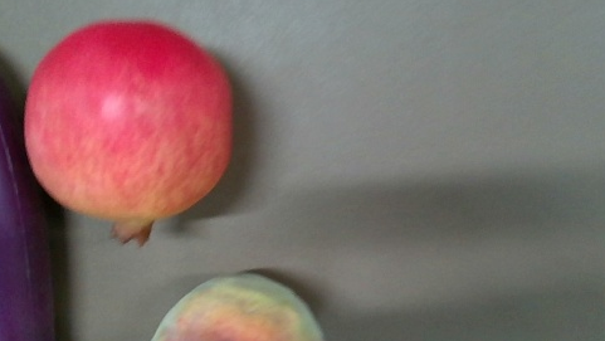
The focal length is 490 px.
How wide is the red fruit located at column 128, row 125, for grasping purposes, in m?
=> 0.072 meters.
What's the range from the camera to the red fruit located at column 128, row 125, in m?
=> 0.156 meters.
